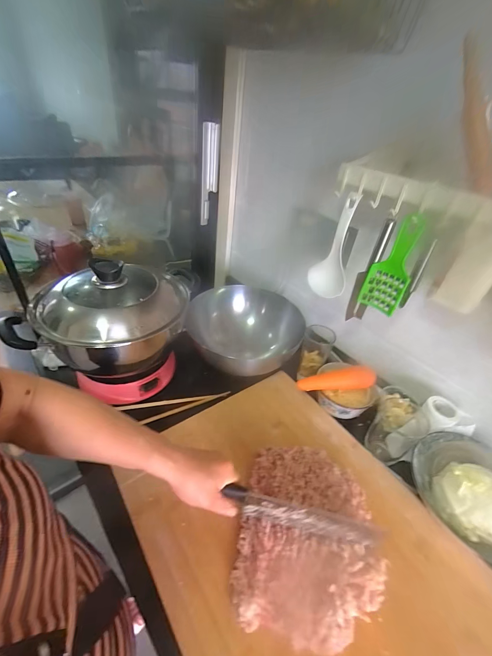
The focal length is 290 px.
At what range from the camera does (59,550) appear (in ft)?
0.786

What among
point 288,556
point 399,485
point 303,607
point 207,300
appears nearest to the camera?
point 303,607

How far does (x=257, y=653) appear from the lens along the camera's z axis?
1.112 feet

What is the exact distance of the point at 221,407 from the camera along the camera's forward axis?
60.2 cm

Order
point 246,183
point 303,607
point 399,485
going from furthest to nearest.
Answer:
point 246,183 → point 399,485 → point 303,607

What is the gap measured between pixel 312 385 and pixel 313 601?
1.018ft

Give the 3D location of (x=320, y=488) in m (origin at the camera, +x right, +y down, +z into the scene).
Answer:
(0.118, 0.252, 0.461)

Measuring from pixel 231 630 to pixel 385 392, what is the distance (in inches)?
18.29

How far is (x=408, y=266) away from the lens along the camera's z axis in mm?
475

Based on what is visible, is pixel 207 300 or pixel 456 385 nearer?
pixel 456 385

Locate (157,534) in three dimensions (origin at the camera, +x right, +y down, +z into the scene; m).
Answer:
(-0.126, 0.295, 0.420)

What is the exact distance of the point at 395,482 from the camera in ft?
1.662

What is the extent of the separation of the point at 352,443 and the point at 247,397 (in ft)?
0.728

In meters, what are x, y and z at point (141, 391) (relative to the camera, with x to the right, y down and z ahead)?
(-0.210, 0.126, 0.587)

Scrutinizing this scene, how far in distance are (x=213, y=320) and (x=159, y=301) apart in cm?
16.8

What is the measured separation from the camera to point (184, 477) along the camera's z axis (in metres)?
0.347

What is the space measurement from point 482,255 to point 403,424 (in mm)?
331

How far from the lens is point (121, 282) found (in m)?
0.520

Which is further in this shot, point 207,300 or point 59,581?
point 207,300

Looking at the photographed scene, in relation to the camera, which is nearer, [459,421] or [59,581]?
[59,581]

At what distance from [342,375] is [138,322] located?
1.275ft

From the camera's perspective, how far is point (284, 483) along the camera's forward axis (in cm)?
46.9

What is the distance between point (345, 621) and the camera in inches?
13.64
